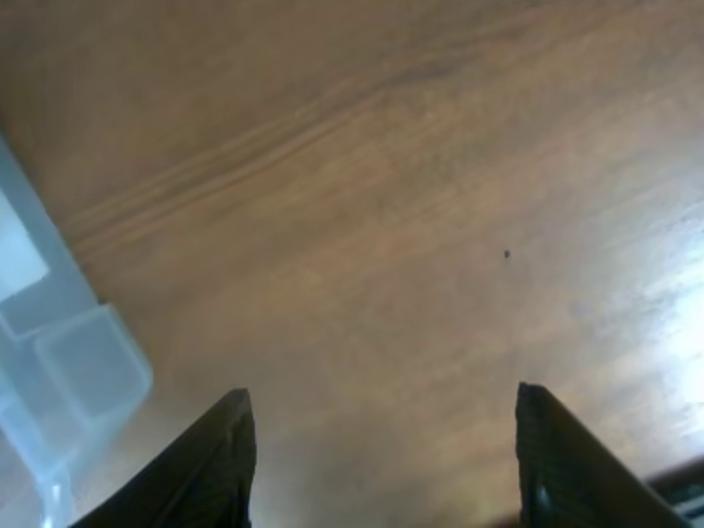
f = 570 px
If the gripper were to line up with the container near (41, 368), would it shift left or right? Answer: Left
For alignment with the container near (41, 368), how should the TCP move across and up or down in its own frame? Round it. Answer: Left: 25 centimetres, then down: 21 centimetres
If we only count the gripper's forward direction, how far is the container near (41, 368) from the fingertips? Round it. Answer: Roughly 26 centimetres
